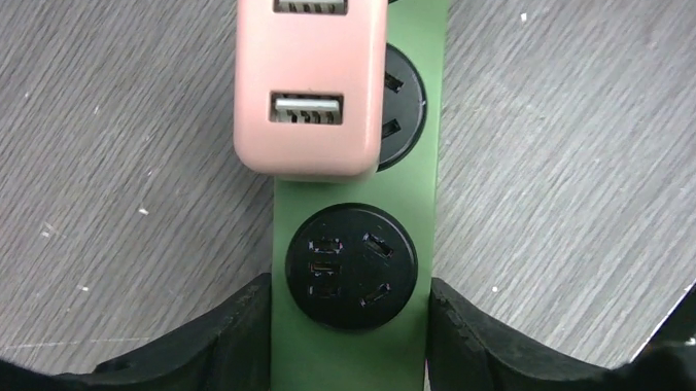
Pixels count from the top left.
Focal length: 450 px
Suppose both were swapped for identical balls at the same spots. Which ball would appear tinier, the pink adapter at <312, 26> or the green power strip at <348, 376>?
The green power strip
If someone denied that the pink adapter at <312, 26> is farther from the camera than the green power strip at <348, 376>, would they be wrong or right?
Right
